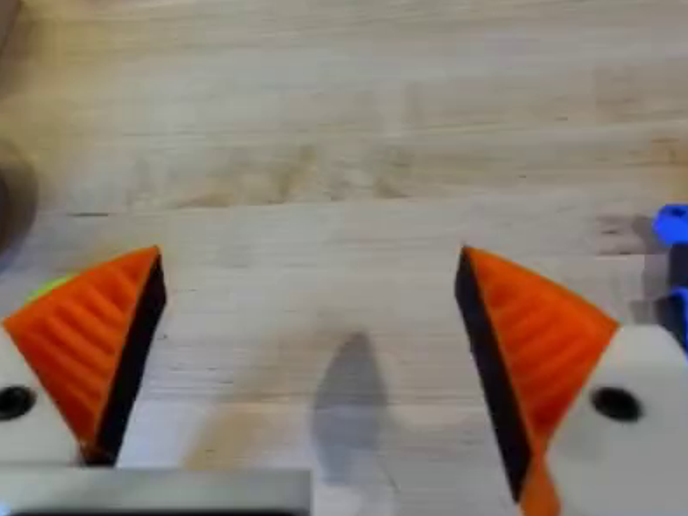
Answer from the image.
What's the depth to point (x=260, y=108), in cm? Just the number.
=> 47.4
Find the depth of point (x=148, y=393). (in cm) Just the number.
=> 42.4
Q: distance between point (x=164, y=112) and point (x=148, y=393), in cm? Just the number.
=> 21.4
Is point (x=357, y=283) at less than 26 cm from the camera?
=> no
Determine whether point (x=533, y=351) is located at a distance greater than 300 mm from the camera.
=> no
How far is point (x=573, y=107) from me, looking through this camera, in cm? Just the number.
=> 44.3
